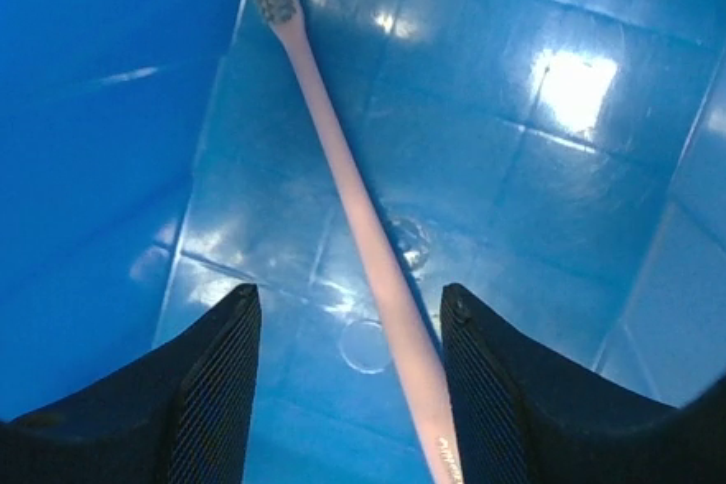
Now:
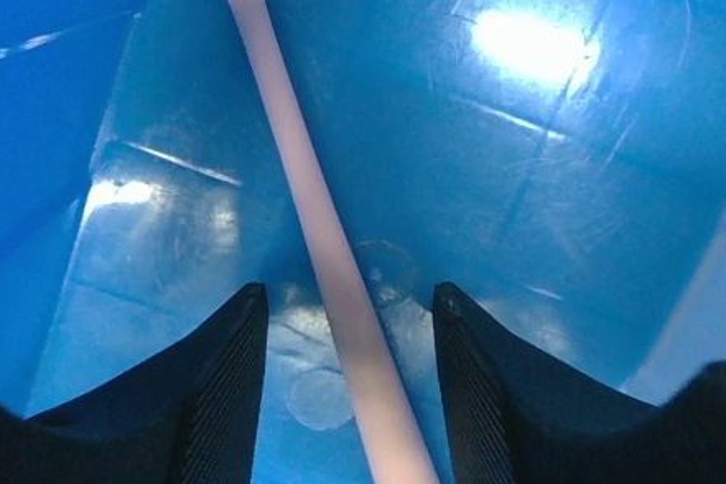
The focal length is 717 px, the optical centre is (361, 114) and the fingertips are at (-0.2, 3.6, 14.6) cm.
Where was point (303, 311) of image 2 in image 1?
[349, 270]
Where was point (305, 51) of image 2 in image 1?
[340, 77]
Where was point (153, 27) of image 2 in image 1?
[234, 65]
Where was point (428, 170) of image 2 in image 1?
[438, 162]
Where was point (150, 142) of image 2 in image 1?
[235, 149]
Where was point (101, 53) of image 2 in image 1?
[195, 85]
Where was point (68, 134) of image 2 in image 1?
[177, 141]
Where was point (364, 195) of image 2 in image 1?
[391, 183]
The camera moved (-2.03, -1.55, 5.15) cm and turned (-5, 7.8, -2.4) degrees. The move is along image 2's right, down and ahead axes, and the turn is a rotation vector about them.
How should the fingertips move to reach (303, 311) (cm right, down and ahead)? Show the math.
In image 1: (349, 270)
Lens distortion: small
With the camera's turn undone = (349, 270) rotated by (5, -7.8, 2.4) degrees = (246, 204)
Disparity in y = 204 - 311 = -107 px
Pixels from centre = 204 - 114 = 90 px
Depth = (focal length × move down - pixels from centre × move ahead) / disparity = (717 × (-1.55) - 90 × 5.15) / (-107) = (-1111.35 - 463.5) / (-107) = -1574.85 / (-107) = 14.7 cm
Right of the camera = (x - centre x) × depth / focal length = (303 - 361) × 14.7 / 717 = -1.2 cm
Down from the camera = (y - centre y) × depth / focal length = (311 - 114) × 14.7 / 717 = 4.0 cm
Offset = (right, down, depth) - fingertips = (-1.2, 4.0, 14.7) - (-0.2, 3.6, 14.6) = (-1.0, 0.4, 0.1) cm
Between the fingers? yes
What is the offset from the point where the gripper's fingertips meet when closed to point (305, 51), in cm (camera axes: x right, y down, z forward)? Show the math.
In image 1: (340, 77)
Lens distortion: small
With the camera's turn undone = (340, 77) rotated by (5, -7.8, 2.4) degrees = (244, 10)
Disparity in x = 244 - 305 = -61 px
Pixels from centre = 244 - 361 = -117 px
Depth = (focal length × move right - pixels from centre × move ahead) / disparity = (717 × (-2.03) - (-117) × 5.15) / (-61) = (-1455.51 - (-602.55)) / (-61) = -852.96 / (-61) = 14.0 cm
Right of the camera = (x - centre x) × depth / focal length = (305 - 361) × 14.0 / 717 = -1.1 cm
Down from the camera = (y - centre y) × depth / focal length = (51 - 114) × 14.0 / 717 = -1.2 cm
Offset = (right, down, depth) - fingertips = (-1.1, -1.2, 14.0) - (-0.2, 3.6, 14.6) = (-0.9, -4.8, -0.6) cm
Between the fingers? no
